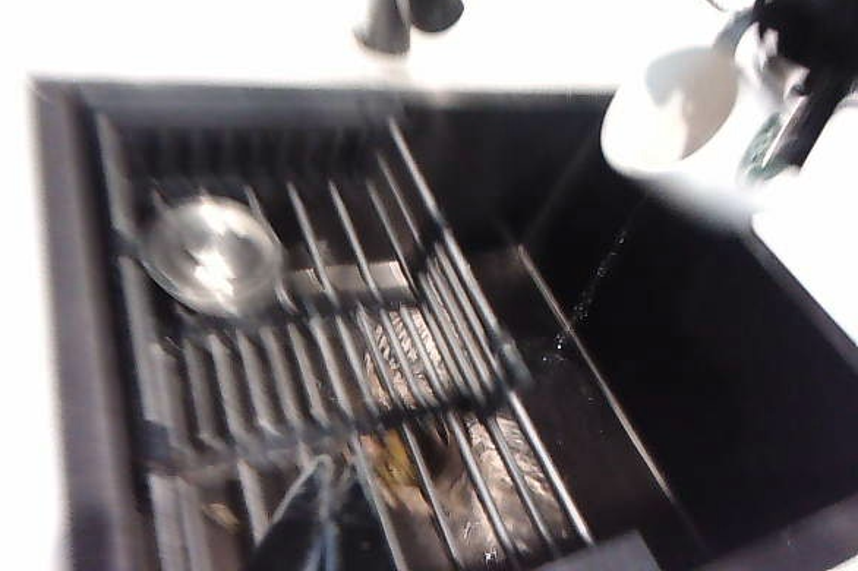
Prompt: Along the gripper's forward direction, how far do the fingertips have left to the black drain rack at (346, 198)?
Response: It's 39.3 cm.

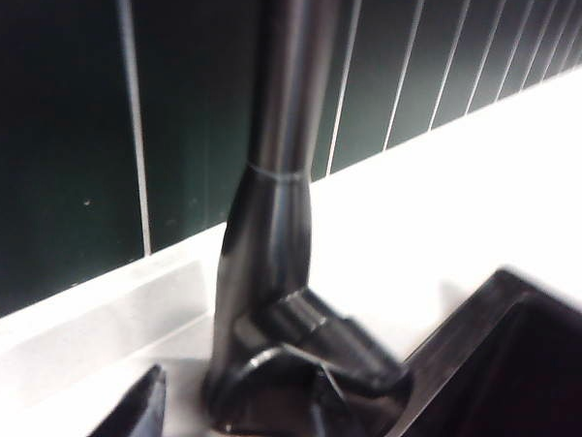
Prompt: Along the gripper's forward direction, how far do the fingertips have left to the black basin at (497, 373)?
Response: It's 18.1 cm.

